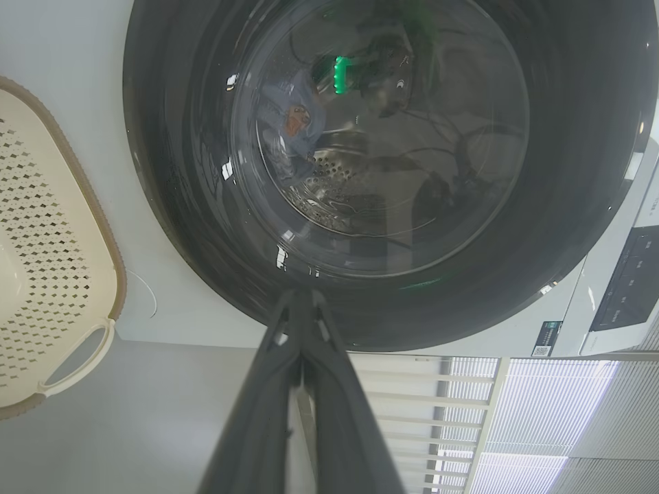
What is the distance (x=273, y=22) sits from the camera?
304 mm

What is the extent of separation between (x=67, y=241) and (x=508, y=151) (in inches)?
19.90

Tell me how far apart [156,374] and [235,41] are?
657 millimetres

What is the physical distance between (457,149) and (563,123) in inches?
3.49

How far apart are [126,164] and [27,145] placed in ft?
0.319

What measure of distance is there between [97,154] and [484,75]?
41.8 centimetres

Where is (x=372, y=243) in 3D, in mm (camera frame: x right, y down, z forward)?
(51, -4, 405)

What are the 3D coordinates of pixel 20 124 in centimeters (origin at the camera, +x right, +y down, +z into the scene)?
(-31.1, -12.4, 31.0)

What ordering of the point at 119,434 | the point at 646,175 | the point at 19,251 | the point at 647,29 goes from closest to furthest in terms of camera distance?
the point at 647,29, the point at 646,175, the point at 19,251, the point at 119,434

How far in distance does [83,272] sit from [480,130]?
1.605 feet

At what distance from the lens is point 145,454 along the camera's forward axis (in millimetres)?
651

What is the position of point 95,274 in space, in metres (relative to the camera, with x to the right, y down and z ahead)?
(-0.298, 0.036, 0.411)

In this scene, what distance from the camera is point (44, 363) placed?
1.117ft

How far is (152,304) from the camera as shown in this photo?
0.494 metres

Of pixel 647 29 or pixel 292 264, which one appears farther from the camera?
pixel 292 264

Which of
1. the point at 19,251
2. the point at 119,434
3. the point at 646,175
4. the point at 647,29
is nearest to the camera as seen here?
the point at 647,29

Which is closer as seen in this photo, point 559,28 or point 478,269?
point 559,28

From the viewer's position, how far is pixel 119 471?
577 millimetres

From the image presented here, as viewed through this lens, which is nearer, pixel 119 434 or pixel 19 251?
pixel 19 251

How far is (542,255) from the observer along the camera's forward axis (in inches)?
13.27

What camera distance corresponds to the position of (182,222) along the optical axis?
0.367 metres

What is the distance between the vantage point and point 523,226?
0.338 meters

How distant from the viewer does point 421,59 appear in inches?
12.39
